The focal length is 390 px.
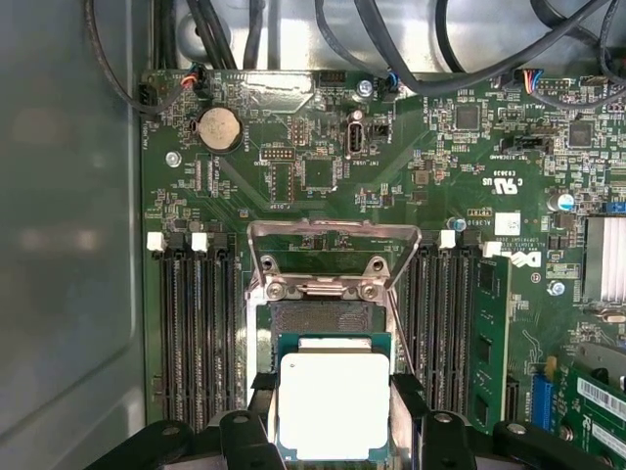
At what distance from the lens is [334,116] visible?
193 millimetres

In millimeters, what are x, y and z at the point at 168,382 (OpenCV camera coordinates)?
(-75, 74, 199)

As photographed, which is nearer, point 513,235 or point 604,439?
point 604,439

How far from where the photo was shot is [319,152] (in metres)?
0.19

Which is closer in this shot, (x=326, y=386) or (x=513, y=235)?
(x=326, y=386)

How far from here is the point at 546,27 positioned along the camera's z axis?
0.672 feet

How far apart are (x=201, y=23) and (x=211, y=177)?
8.1 centimetres

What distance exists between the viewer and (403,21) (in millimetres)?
204

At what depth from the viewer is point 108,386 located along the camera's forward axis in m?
0.17

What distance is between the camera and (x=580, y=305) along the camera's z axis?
200 millimetres

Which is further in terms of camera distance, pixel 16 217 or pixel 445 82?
pixel 445 82

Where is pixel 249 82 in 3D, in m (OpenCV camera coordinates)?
(-0.031, -0.078, 0.192)

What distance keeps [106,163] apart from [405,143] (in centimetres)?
13.9

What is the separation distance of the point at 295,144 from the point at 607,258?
0.537 ft

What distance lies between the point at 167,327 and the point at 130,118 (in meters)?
0.10

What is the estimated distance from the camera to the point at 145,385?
0.665 ft

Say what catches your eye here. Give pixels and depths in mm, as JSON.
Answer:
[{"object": "small square silvery-topped cpu", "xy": [335, 403], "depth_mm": 145}, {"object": "green motherboard", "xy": [294, 176], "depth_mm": 195}, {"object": "open dark socket", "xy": [320, 317], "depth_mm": 190}]

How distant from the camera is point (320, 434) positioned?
5.75 inches
